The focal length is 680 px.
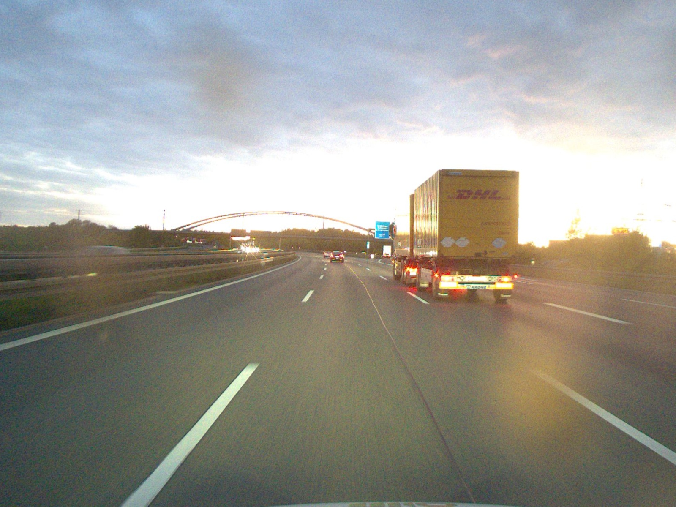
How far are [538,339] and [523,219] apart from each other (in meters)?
8.78

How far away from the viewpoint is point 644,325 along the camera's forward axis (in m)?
14.2

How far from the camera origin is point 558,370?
866 cm

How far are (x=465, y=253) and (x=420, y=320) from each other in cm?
567

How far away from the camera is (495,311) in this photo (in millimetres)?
17296

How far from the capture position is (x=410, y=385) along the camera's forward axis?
7780 mm

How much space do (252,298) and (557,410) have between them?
49.9 feet

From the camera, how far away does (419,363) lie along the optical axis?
9201mm

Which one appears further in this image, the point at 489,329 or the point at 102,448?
the point at 489,329

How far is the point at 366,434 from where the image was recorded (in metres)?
5.78

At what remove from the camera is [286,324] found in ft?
46.1

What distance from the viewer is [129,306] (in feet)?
58.1

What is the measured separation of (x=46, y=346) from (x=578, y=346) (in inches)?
326

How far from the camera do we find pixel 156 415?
628cm

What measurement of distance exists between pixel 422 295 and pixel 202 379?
15.7 metres

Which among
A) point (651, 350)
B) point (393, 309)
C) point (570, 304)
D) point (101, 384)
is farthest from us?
point (570, 304)

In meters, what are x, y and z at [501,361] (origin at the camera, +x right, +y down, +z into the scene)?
(2.28, 1.44, 9.43)

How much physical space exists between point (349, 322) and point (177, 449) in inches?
374

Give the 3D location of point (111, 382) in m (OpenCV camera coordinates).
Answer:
(-2.54, 1.38, 7.78)

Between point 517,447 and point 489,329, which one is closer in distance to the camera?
point 517,447

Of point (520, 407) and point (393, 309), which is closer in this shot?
point (520, 407)

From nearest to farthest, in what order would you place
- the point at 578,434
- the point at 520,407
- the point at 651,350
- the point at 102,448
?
1. the point at 102,448
2. the point at 578,434
3. the point at 520,407
4. the point at 651,350

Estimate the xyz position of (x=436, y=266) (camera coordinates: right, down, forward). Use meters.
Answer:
(3.60, 0.47, 24.80)
